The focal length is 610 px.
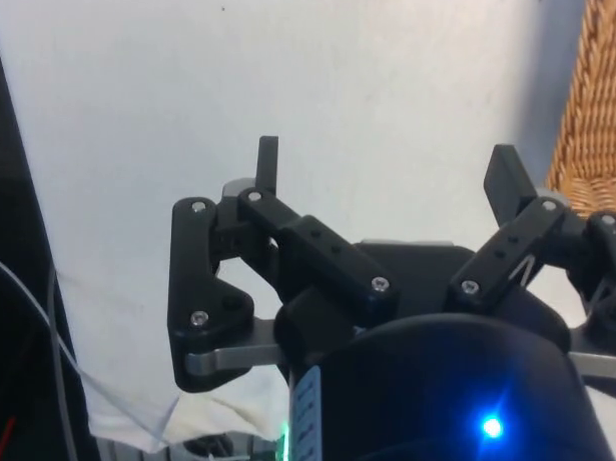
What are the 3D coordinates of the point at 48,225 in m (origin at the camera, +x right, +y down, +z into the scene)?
(-0.264, -0.005, 0.624)

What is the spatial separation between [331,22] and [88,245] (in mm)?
344

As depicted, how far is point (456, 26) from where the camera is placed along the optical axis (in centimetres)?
47.9

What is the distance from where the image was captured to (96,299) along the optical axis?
691 mm

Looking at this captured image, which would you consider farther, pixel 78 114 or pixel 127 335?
pixel 127 335

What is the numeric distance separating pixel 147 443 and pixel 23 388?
13.52 inches

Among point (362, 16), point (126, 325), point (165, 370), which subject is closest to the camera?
point (362, 16)

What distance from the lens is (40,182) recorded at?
23.23 inches

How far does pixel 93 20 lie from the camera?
48.8 cm

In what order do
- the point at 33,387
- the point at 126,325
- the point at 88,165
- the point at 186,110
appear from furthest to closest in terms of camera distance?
the point at 33,387
the point at 126,325
the point at 88,165
the point at 186,110

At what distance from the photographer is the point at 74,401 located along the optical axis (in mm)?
808

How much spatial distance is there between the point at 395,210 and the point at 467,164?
3.19 inches

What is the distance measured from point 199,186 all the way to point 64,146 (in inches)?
4.96

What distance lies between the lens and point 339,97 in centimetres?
52.0

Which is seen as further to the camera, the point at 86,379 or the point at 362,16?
the point at 86,379

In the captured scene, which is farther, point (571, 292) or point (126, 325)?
point (126, 325)

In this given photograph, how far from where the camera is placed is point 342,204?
592 millimetres

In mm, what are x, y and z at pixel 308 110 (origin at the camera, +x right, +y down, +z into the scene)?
(0, -104, 529)

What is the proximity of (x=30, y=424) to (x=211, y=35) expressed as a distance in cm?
82.4

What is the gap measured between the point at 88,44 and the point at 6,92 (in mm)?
95

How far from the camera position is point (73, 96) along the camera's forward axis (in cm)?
53.1

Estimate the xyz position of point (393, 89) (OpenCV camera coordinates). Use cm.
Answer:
(7.1, -11.8, 51.3)

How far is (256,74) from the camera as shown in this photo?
0.510 metres
